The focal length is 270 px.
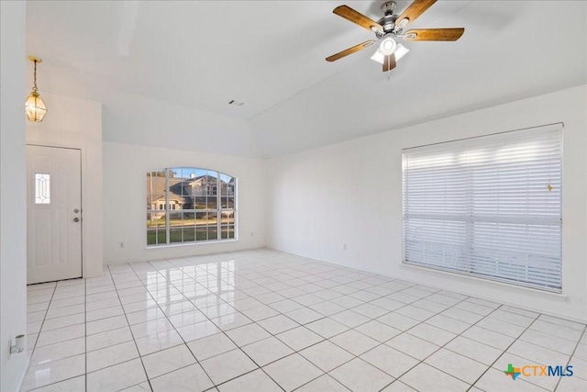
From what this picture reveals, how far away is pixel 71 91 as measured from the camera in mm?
4195

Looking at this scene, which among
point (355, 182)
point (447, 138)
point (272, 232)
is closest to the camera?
point (447, 138)

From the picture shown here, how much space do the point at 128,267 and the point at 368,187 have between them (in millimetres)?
4825

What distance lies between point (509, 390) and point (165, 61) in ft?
15.8

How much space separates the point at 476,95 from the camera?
3367mm

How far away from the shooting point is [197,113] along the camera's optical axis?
539 cm

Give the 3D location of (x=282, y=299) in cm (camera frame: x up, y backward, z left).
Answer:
(-138, -354, 15)

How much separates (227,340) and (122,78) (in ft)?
13.1

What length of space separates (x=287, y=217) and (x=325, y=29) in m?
4.65

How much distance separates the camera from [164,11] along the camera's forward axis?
2.65m

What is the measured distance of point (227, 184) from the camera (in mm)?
7184

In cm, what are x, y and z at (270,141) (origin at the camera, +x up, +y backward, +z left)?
(132, -648, 57)

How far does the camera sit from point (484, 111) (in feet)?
11.5

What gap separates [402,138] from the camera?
442 cm

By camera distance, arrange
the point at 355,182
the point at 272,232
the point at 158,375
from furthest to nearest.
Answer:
the point at 272,232 → the point at 355,182 → the point at 158,375

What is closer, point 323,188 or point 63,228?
point 63,228

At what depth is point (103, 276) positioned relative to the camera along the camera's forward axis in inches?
178

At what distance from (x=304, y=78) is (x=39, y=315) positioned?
449 centimetres

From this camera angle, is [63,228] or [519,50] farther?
[63,228]

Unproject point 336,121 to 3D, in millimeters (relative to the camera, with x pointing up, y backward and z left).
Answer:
(1374, -4902, -788)

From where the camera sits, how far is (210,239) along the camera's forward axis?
689 cm

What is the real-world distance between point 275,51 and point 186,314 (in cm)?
334

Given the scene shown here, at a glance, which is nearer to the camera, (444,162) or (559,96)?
(559,96)
